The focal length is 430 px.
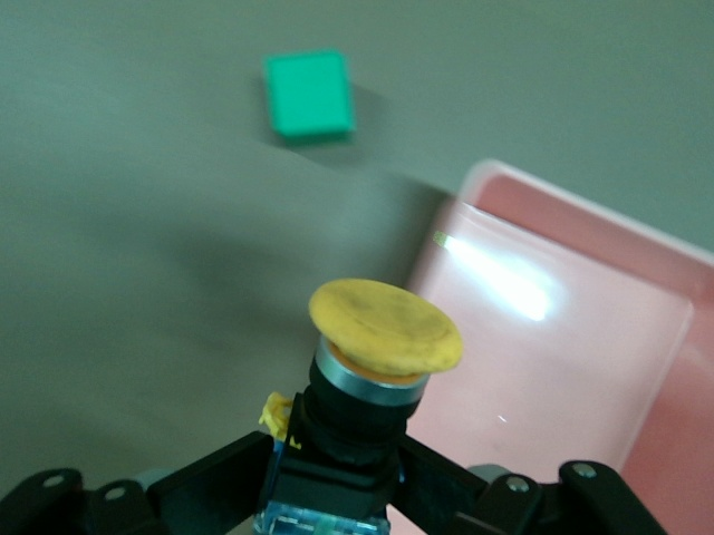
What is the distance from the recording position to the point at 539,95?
0.330m

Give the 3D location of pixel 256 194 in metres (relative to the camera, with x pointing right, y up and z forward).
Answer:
(-0.079, 0.057, 0.331)

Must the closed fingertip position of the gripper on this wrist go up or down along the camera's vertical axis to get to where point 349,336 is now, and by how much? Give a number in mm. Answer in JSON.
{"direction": "up", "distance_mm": 46}

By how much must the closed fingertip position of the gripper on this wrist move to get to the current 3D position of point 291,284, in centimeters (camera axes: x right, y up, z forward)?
(-4.2, 4.8, 17.3)

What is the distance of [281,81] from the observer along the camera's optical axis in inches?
10.93

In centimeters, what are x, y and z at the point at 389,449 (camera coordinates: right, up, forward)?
(0.8, -4.5, 10.7)

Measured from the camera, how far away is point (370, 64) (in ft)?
1.067

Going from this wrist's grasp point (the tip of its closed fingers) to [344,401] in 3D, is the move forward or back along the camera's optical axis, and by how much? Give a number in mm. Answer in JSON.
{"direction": "back", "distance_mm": 68}

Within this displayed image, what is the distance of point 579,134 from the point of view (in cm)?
33.3

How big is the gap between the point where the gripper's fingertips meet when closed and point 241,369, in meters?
0.196

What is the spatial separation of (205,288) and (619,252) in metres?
0.303

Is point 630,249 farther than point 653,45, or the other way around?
point 653,45

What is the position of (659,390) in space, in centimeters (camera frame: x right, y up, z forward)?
(24.3, -9.8, 34.6)

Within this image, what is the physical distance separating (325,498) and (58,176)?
1.111 feet

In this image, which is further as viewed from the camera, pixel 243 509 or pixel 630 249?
pixel 630 249

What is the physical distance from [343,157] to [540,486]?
271 mm

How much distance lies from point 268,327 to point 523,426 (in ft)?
0.725

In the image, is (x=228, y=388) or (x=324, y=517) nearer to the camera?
(x=324, y=517)

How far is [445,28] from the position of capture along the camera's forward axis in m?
0.325

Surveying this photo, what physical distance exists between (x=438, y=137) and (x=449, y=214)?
5.9 centimetres

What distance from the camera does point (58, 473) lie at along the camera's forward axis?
103 millimetres

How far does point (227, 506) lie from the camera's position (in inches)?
3.62

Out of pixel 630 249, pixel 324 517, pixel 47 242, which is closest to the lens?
pixel 324 517

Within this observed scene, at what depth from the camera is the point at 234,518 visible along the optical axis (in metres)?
0.088

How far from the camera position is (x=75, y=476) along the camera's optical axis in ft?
0.335

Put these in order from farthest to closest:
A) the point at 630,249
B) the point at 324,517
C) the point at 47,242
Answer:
the point at 47,242 > the point at 630,249 > the point at 324,517

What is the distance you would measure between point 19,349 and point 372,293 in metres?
0.357
